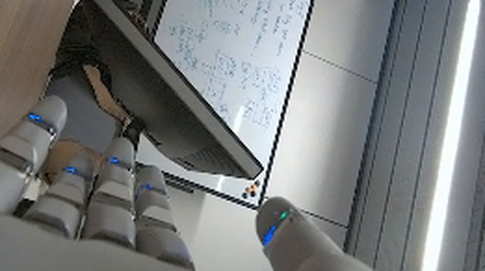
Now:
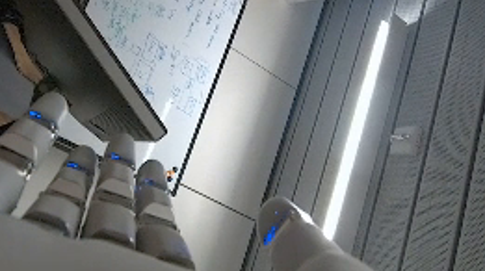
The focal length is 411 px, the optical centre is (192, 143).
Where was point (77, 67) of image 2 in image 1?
[161, 108]
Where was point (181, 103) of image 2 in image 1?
[256, 115]
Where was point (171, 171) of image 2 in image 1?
[254, 184]
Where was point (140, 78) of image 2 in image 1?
[213, 97]
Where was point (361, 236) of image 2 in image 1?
[475, 236]
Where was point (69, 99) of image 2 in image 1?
[156, 136]
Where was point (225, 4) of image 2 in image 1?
[291, 8]
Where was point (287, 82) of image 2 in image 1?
[365, 77]
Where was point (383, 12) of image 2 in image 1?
out of view
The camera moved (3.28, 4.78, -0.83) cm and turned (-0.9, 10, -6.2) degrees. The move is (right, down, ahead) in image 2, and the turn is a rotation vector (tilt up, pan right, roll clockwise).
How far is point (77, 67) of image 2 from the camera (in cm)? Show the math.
Same point in image 1: (161, 108)
Lens distortion: small, but non-square pixels can throw off triangulation
Depth: about 70.3 cm
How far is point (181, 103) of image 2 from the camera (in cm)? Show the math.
Same point in image 1: (256, 115)
Lens distortion: small
Without the rotation = (256, 115) rotated by (0.9, -10, 6.2) degrees = (187, 112)
Shift in y = 112 - 103 = 9 px, too small to triangulate
Depth: about 220.2 cm
